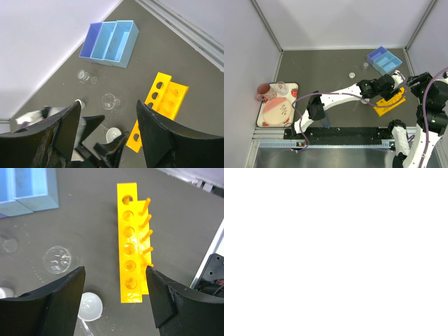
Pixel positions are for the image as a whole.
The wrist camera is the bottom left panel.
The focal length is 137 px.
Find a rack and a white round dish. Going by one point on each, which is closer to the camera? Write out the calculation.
Rack: at (131, 241), depth ≈ 25.5 cm
White round dish: at (89, 306), depth ≈ 32.3 cm
Depths: 25.5 < 32.3
Closer to the camera: rack
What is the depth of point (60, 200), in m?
0.372
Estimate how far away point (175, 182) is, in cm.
35.8
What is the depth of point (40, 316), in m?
0.064
